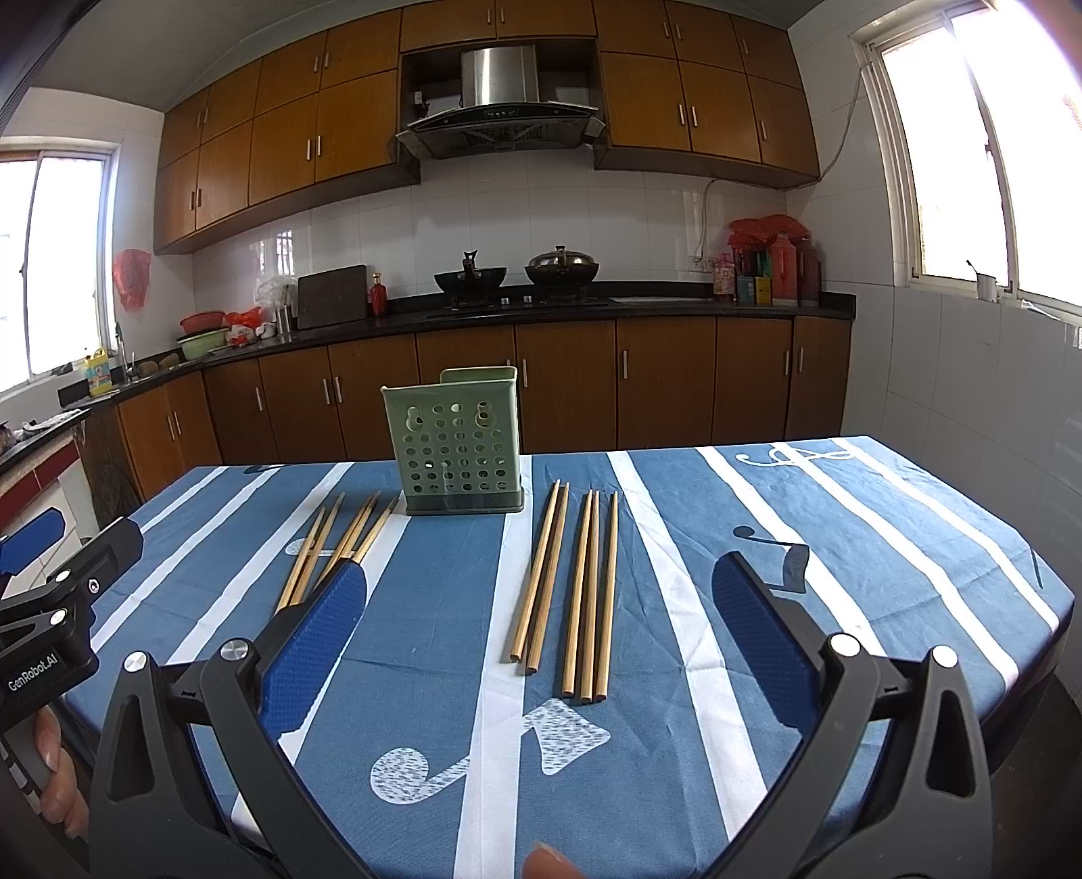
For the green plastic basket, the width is 0.129 meters.
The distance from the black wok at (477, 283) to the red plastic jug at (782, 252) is 1.396 meters.
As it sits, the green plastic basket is 0.142 meters tall.
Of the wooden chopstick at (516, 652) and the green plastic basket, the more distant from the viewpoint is the green plastic basket.
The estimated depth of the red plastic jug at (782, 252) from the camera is 1.557 meters.
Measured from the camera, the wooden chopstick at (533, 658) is 0.247 meters away.
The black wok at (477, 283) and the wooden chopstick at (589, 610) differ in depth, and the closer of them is the wooden chopstick.
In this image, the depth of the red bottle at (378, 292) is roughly 1.889 meters.
